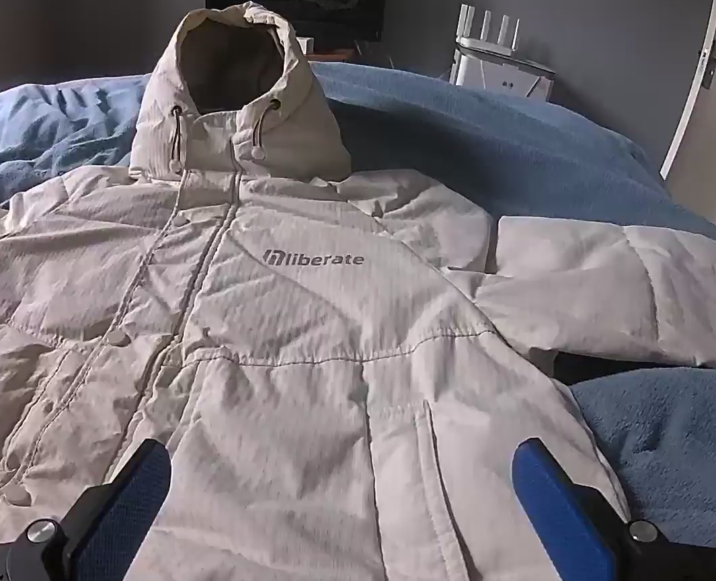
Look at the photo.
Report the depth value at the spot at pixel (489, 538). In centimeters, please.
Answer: 14.2 centimeters
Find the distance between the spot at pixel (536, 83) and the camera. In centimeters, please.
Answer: 129.2 centimeters
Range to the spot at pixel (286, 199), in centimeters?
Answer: 37.7 centimeters
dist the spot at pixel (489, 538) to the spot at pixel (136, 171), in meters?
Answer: 0.480 meters
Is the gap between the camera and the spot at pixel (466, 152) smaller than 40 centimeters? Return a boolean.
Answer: false
